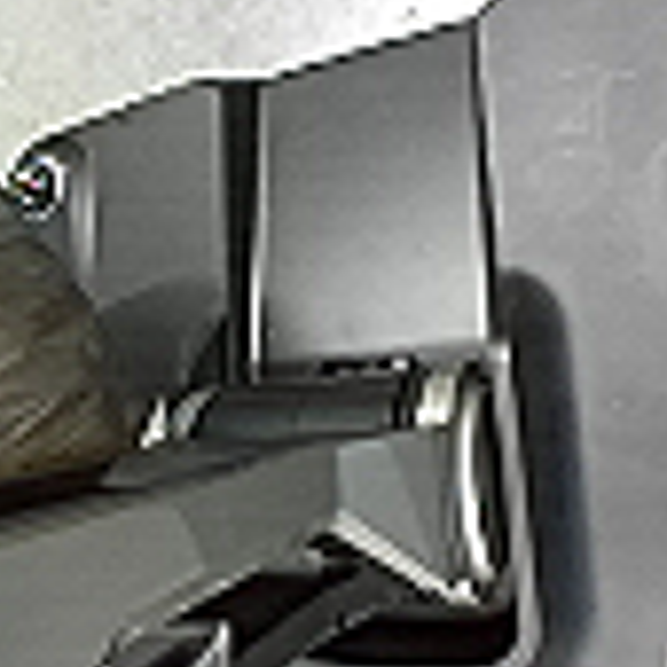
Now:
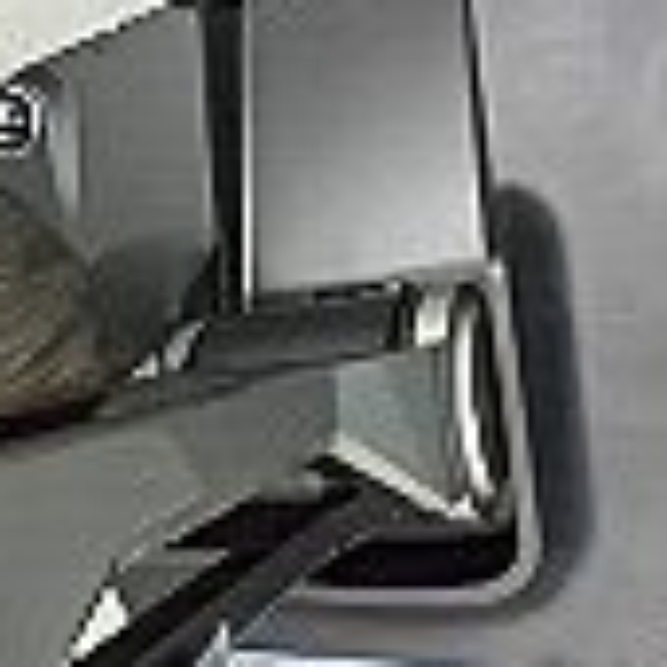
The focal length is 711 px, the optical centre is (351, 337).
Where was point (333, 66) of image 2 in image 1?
[348, 147]
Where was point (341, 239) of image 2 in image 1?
[349, 313]
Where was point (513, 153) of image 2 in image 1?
[520, 240]
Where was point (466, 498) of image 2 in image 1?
[466, 582]
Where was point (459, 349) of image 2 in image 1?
[462, 428]
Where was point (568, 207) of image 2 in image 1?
[572, 295]
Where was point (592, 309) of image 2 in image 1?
[594, 396]
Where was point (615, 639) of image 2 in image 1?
out of view
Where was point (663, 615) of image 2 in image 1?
out of view
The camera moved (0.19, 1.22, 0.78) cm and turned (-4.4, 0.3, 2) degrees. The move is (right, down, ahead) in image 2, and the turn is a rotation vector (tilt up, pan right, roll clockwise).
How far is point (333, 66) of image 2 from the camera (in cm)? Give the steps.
Match in image 1: (348, 147)
Lens distortion: small
Corrected for the turn = (348, 147) rotated by (4.4, -0.3, -2) degrees = (336, 87)
Parallax in y = 87 - 66 = 21 px
Pixels from centre = 87 - 337 = -250 px
Depth = (focal length * move down - pixels from centre * move ahead) / parallax = (711 * 1.22 - (-250) * 0.78) / 21 = (867.42 - (-195)) / 21 = 1062.42 / 21 = 50.6 cm
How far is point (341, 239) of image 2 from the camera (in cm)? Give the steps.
Match in image 1: (349, 313)
Lens distortion: small
Corrected for the turn = (349, 313) rotated by (4.4, -0.3, -2) degrees = (343, 258)
Parallax in y = 258 - 239 = 19 px
Pixels from centre = 258 - 337 = -79 px
Depth = (focal length * move down - pixels from centre * move ahead) / parallax = (711 * 1.22 - (-79) * 0.78) / 19 = (867.42 - (-61.62)) / 19 = 929.04 / 19 = 48.9 cm
